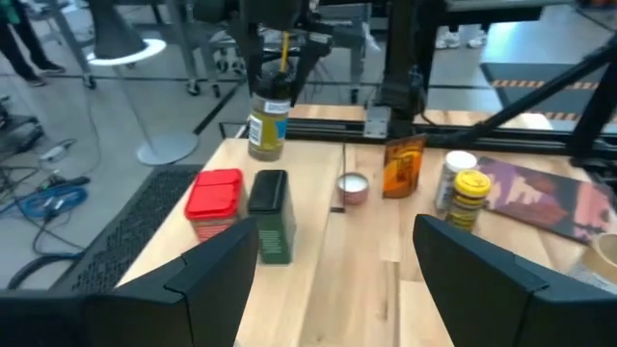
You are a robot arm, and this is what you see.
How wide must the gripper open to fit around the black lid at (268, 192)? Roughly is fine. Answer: 3 cm
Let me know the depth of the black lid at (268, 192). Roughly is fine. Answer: 29 cm
